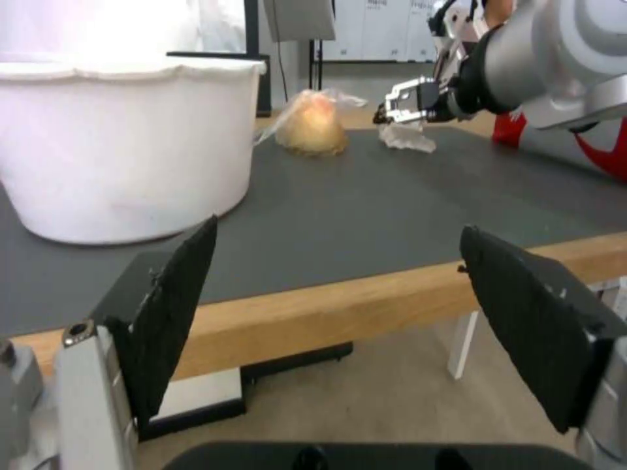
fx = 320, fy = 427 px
(1) Give me the range from the camera to the point at (160, 231). (in inches) Return JSON.
Solution: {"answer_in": 9.1}
(2) Do you think the point at (160, 49) or the point at (202, 427) is closer to the camera? Return JSON.
Solution: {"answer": "point at (160, 49)"}
(3) What is the distance between the camera and the point at (123, 146)? (in inches) Return JSON.
Solution: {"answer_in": 7.7}
(4) Measure how far the point at (123, 146) and the point at (285, 415) are from each other. (in inches) Return JSON.
Solution: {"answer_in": 42.1}
(5) Is the camera more than 5 inches away from the point at (518, 326)? Return JSON.
Solution: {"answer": false}
(6) Could you estimate how far the point at (285, 415) is from the camera? (in inches) Return JSON.
Solution: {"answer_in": 44.4}
(7) Can you tell if the point at (98, 217) is more than 5 inches away from the camera? Return JSON.
Solution: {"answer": true}
